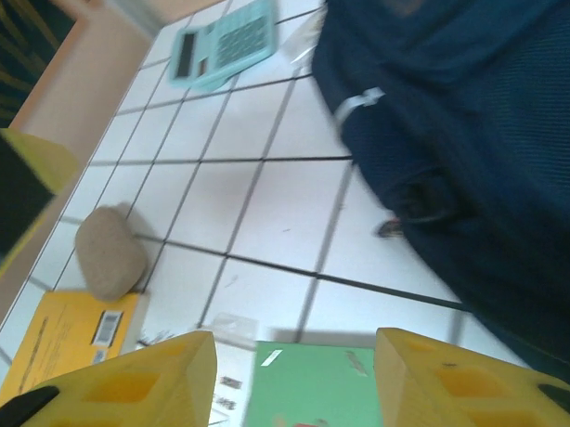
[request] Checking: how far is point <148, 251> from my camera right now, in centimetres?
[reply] 41cm
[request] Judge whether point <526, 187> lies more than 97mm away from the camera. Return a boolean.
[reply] True
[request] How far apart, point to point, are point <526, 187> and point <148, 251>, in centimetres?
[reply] 36cm
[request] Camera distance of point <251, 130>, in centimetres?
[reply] 39cm
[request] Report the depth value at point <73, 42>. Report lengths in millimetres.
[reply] 629mm
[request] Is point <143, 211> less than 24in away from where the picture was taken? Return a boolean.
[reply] True
